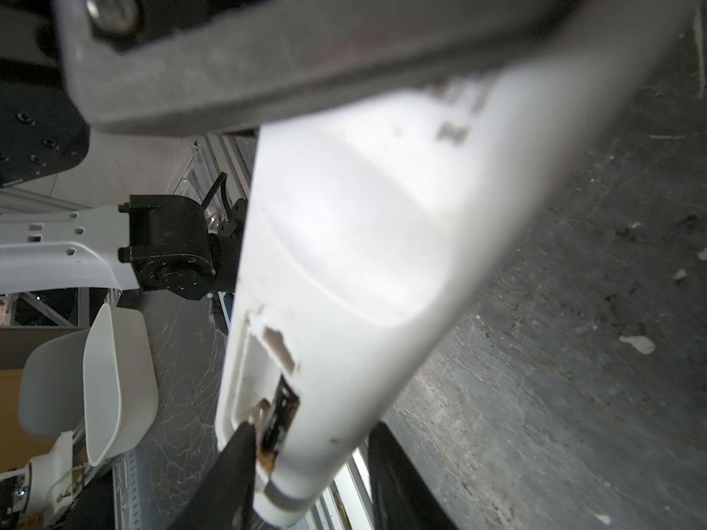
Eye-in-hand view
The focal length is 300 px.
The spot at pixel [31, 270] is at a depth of 20.4 cm.
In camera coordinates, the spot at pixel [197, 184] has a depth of 50.0 cm.
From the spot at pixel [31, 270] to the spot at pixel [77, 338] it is 92.0 cm.
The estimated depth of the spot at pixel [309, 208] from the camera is 5.1 cm.
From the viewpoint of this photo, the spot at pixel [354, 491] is 25.8 cm away.
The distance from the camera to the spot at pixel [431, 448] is 23.1 cm.
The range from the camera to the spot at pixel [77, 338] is 83.8 cm.
